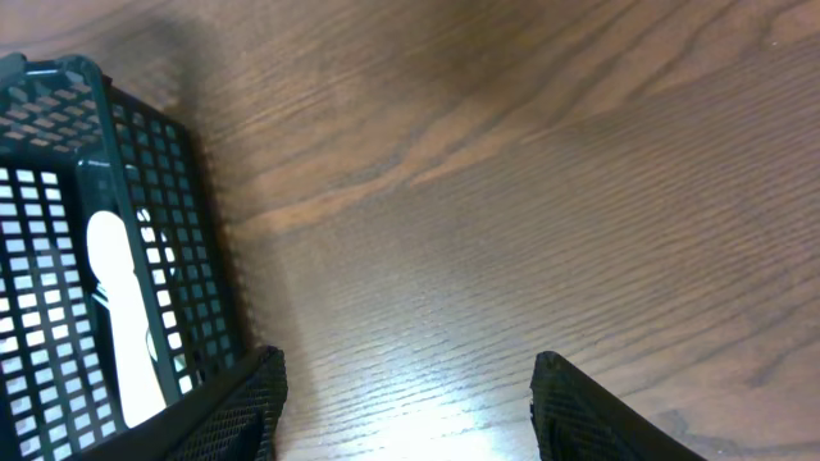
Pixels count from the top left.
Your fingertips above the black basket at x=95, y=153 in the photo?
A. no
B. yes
A
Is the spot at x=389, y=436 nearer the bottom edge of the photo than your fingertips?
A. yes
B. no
A
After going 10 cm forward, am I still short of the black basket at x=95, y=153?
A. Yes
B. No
A
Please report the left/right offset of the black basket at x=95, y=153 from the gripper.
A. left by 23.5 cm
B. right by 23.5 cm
A
